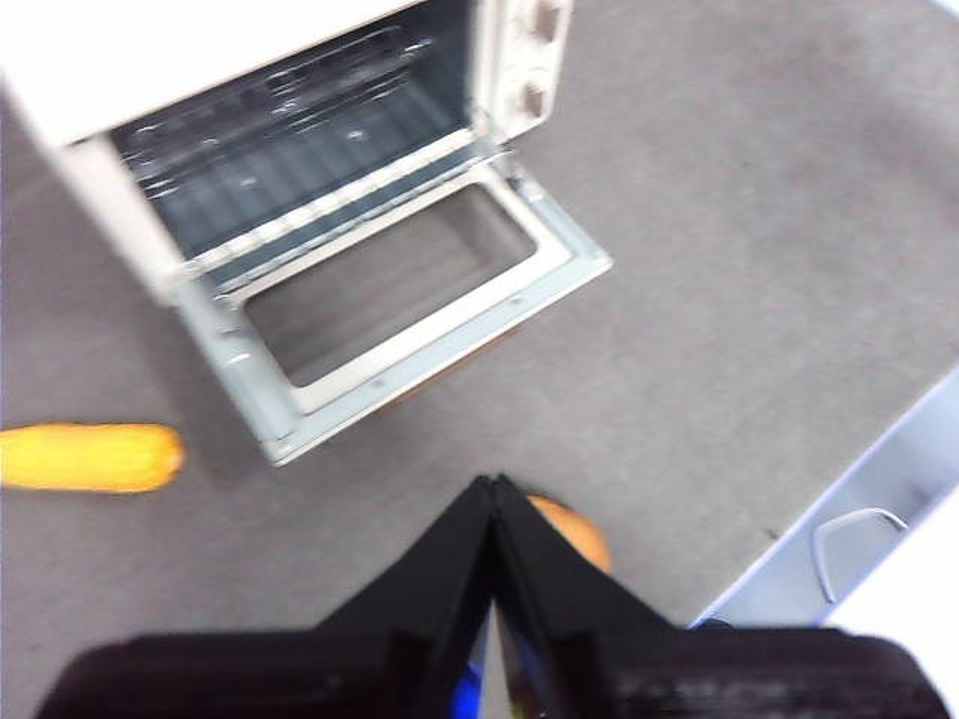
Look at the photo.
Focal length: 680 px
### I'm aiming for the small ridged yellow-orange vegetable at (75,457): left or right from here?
Left, that's it.

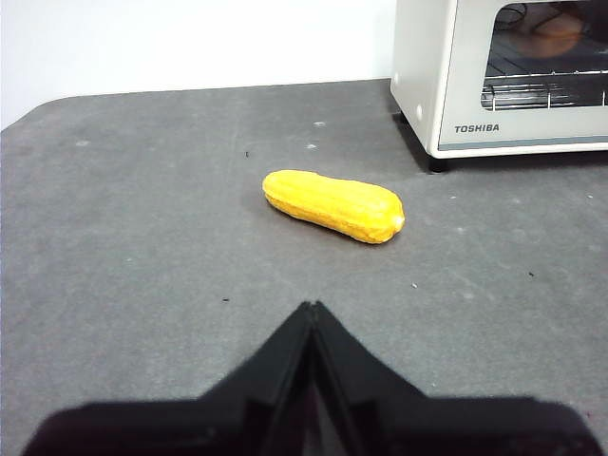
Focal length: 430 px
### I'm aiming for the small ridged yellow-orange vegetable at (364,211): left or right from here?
Right, that's it.

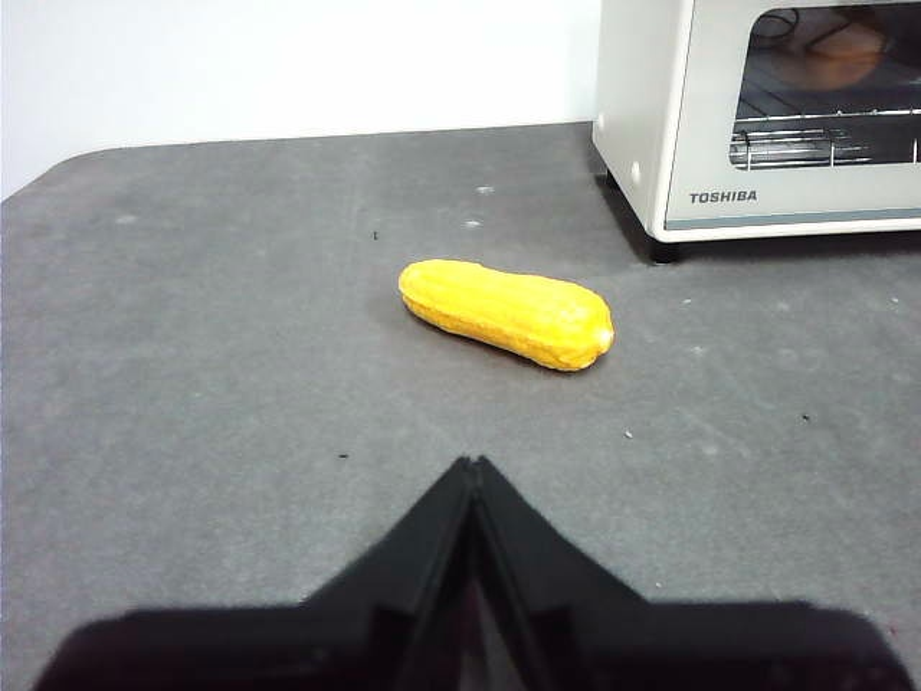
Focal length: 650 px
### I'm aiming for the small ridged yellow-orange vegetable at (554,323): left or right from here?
Right, that's it.

